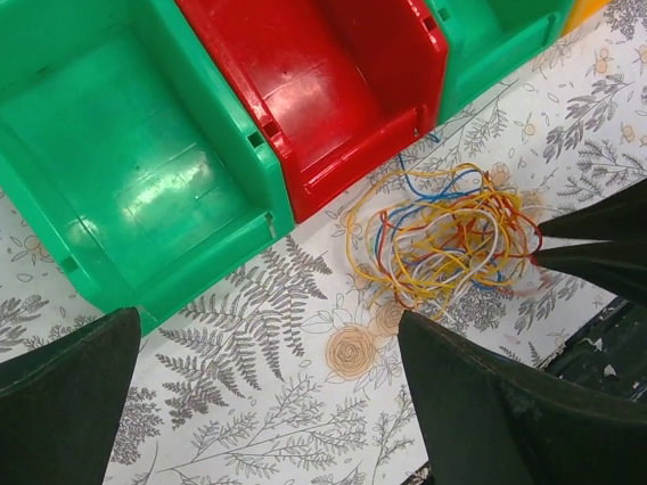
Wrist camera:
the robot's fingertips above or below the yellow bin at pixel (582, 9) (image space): Below
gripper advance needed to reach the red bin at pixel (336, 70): 9.0 inches
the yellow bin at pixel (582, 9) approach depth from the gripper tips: 10.2 inches
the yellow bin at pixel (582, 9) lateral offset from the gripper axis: Right by 8.6 inches
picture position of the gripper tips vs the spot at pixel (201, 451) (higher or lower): Higher
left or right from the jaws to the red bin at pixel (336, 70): Right
